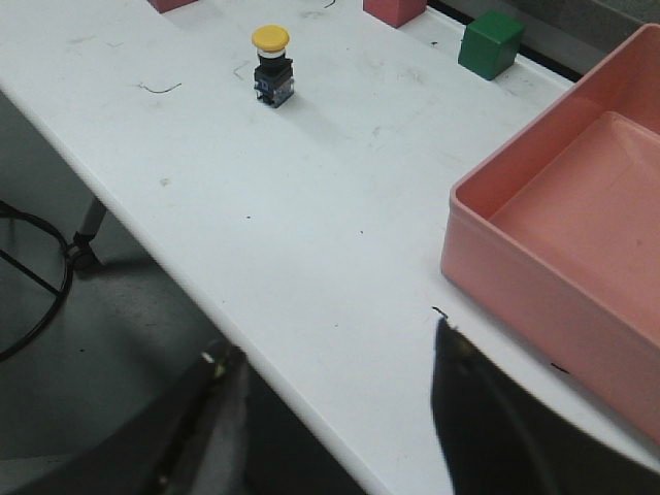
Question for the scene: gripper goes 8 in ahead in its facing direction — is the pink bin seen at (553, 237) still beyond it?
yes

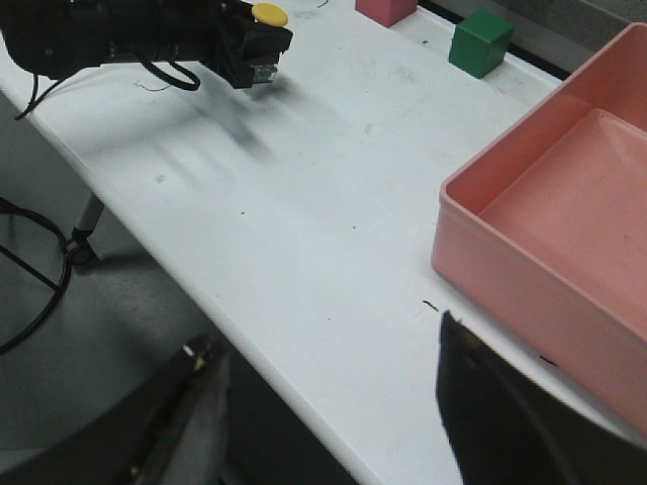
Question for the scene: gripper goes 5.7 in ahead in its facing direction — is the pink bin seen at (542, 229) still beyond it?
yes

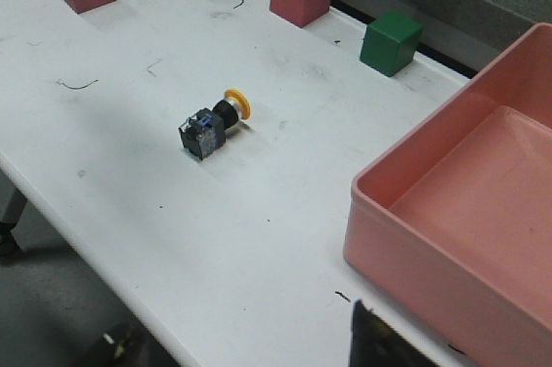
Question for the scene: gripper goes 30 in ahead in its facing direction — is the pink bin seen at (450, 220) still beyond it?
no

